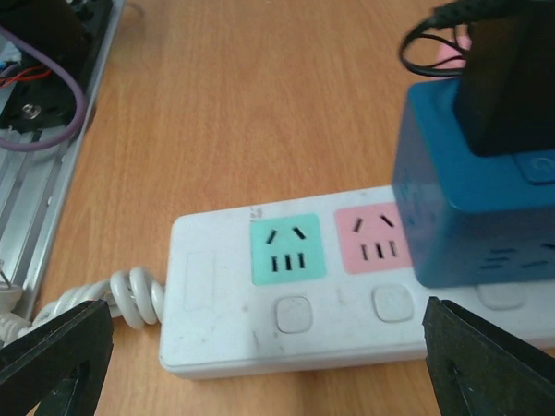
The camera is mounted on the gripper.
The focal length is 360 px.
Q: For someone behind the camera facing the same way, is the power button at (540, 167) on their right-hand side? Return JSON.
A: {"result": "yes"}
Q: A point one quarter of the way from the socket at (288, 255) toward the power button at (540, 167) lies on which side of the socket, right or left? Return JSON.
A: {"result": "right"}
